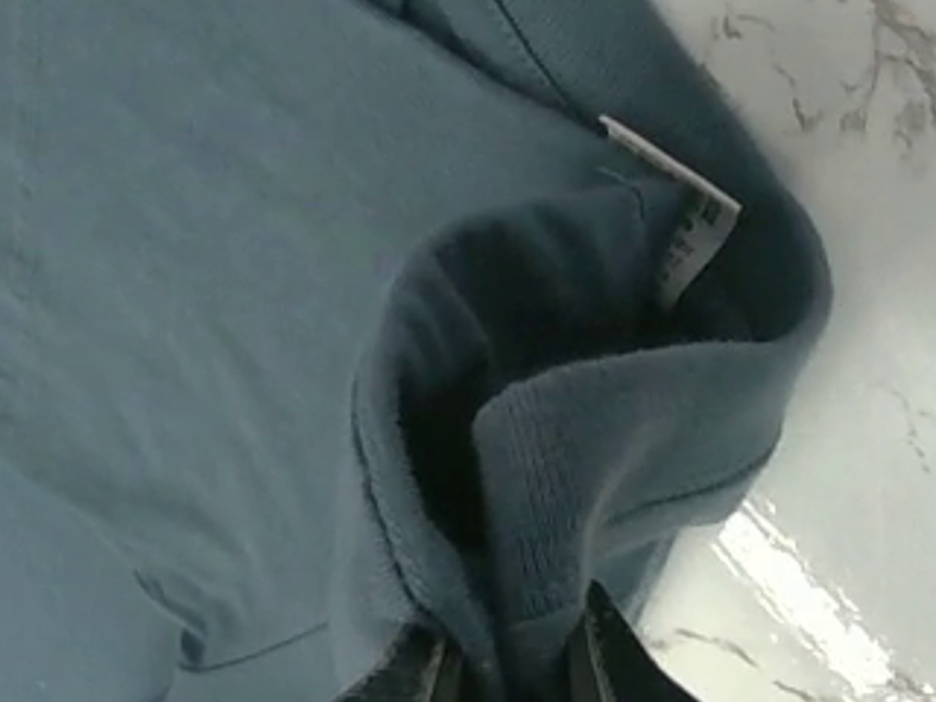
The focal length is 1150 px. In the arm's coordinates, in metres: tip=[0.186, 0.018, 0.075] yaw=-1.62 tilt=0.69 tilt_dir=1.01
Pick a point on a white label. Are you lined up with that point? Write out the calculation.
White label: at (709, 217)
Spot straight below the gripper: (626, 501)
Error right in the image ≈ -0.008 m (as if seen from straight overhead; perspective puts the point's pixel right of the landing spot)
Error up in the image ≈ 0.031 m
Image right, in the arm's axes = (cos(yaw), sin(yaw)) = (cos(-1.62), sin(-1.62)) = (-0.049, -0.999)
Image up, in the arm's axes = (-sin(yaw), cos(yaw)) = (0.999, -0.049)
Move = error right × image right + error up × image up = -0.008 × (-0.049, -0.999) + 0.031 × (0.999, -0.049) = (0.031, 0.006) m
Goal = tip + move = (0.186, 0.018) + (0.031, 0.006) = (0.217, 0.024) m
Length of the move = √(0.031² + 0.006²) = 0.032 m
Lined up (within 0.02 m)? 0.032 ≥ 0.02, so no
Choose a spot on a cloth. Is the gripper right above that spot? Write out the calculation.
Cloth: at (223, 340)
Spot straight below the gripper: (626, 501)
Error right in the image ≈ -0.131 m
Error up in the image ≈ -0.025 m (as if seen from straight overhead; perspective puts the point's pixel above the landing spot)
Image right, in the arm's axes = (cos(yaw), sin(yaw)) = (cos(-1.62), sin(-1.62)) = (-0.049, -0.999)
Image up, in the arm's axes = (-sin(yaw), cos(yaw)) = (0.999, -0.049)
Move = error right × image right + error up × image up = -0.131 × (-0.049, -0.999) + (-0.025) × (0.999, -0.049) = (-0.019, 0.132) m
Goal = tip + move = (0.186, 0.018) + (-0.019, 0.132) = (0.167, 0.150) m
Length of the move = √((-0.019)² + 0.132²) = 0.133 m
Lined up (within 0.02 m)? 0.133 ≥ 0.02, so no
